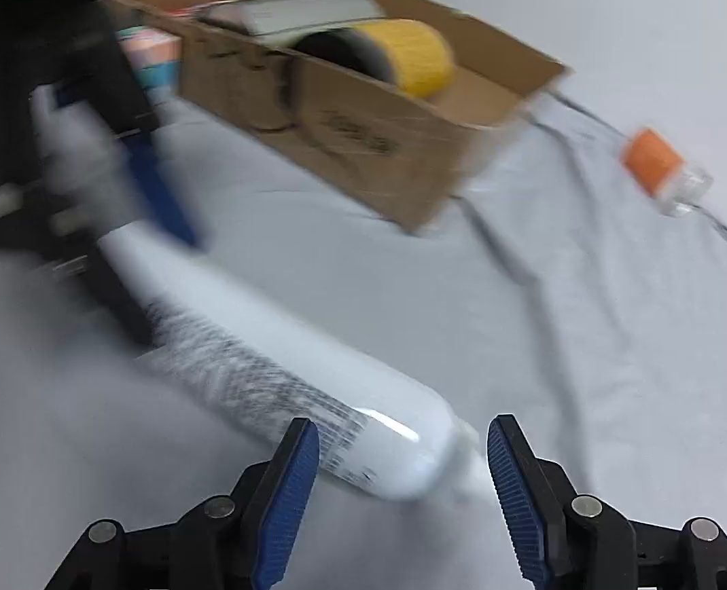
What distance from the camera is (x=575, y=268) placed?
1.049 feet

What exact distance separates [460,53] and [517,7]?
18.4 centimetres

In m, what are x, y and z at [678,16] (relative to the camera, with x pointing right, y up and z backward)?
(0.438, 0.418, -0.367)

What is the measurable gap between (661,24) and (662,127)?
170mm

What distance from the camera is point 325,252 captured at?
25.6 cm

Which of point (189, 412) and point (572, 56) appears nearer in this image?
point (189, 412)

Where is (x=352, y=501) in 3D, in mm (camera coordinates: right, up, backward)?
(-7, -91, -168)

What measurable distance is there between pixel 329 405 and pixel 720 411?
36.3 cm

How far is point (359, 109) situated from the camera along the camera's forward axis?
24.4 cm

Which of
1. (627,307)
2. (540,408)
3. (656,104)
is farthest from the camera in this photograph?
(656,104)

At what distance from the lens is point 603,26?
1.517 feet

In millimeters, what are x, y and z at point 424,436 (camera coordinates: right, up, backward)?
(22, -53, -147)

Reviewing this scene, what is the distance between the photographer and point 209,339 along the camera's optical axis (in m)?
0.159

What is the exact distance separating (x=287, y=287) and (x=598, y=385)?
0.698ft

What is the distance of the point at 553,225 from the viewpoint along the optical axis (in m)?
0.350

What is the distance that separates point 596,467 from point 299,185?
273 millimetres

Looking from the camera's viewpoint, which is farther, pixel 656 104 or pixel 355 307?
pixel 656 104

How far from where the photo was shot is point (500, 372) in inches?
9.16

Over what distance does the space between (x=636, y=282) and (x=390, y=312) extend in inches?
10.64

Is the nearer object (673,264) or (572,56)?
(673,264)

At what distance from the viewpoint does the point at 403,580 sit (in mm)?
148

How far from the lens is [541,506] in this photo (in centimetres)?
7.2

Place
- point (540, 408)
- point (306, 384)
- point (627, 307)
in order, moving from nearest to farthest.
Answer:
point (306, 384)
point (540, 408)
point (627, 307)
